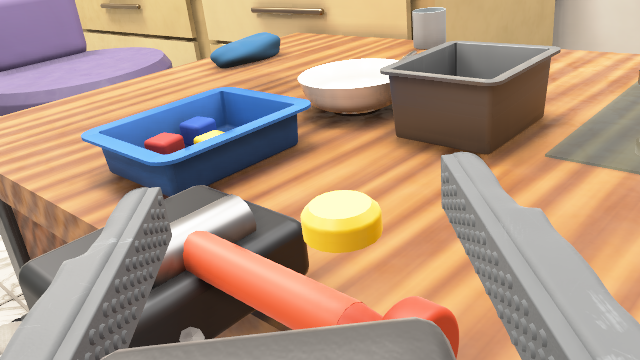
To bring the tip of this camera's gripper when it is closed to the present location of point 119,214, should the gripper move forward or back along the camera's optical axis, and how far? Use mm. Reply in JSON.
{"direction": "back", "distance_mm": 19}

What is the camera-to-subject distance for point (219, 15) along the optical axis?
1.769 meters

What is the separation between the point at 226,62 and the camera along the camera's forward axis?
1.197 meters

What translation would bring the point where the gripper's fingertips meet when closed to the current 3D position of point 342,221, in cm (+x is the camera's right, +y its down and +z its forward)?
(1.4, 1.3, 6.9)

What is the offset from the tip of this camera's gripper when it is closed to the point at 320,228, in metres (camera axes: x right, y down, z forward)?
(0.005, 0.016, 0.070)

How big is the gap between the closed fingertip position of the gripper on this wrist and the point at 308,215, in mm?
78

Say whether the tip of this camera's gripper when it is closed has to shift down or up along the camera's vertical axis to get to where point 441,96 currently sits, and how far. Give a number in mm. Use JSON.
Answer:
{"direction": "up", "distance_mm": 101}

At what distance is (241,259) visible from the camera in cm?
32.1

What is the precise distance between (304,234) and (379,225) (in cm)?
3.3

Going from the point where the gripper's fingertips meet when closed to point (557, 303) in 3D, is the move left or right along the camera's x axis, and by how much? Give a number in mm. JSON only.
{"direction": "right", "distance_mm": 46}

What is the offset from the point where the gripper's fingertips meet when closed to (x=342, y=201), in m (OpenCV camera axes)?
(0.015, 0.005, 0.084)

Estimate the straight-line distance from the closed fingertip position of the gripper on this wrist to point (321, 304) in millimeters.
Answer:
123

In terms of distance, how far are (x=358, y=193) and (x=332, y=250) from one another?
32 mm

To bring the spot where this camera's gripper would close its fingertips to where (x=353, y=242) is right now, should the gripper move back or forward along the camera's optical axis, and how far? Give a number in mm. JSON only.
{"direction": "forward", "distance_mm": 70}

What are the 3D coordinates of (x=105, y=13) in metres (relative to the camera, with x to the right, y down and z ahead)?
(-0.847, -0.657, 2.250)

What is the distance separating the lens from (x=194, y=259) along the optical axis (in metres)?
0.340

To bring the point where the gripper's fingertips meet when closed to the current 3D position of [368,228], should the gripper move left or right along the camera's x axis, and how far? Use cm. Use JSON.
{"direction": "right", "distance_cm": 2.5}

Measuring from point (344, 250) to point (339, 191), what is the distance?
33 millimetres

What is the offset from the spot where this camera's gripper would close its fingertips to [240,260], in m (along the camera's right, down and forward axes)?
(-0.040, 0.041, 0.152)

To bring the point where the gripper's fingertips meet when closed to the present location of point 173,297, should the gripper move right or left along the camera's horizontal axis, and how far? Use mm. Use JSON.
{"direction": "left", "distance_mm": 80}
